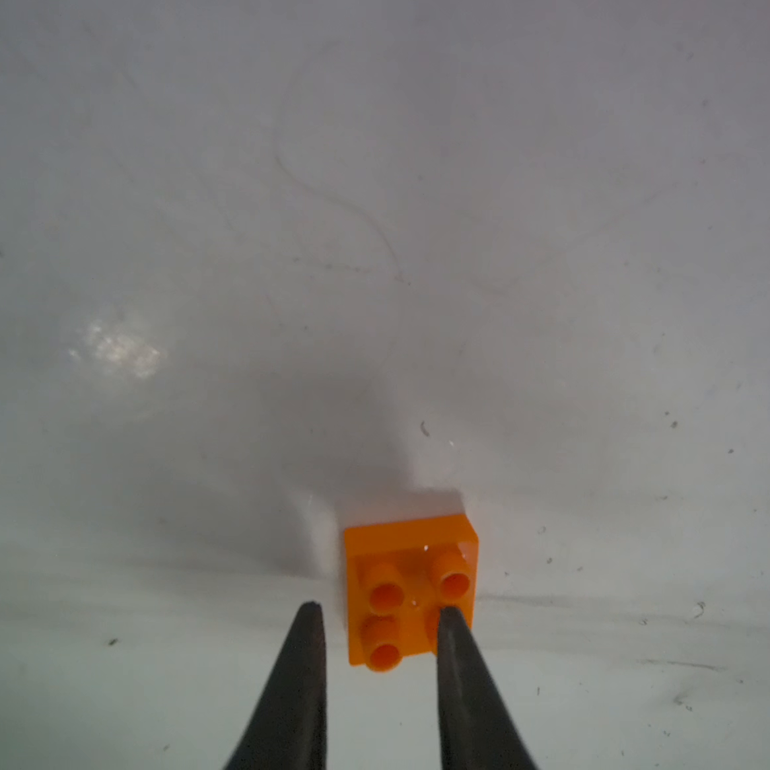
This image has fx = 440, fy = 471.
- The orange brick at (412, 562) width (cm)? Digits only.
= 2.9
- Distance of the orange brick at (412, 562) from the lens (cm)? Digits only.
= 10.1
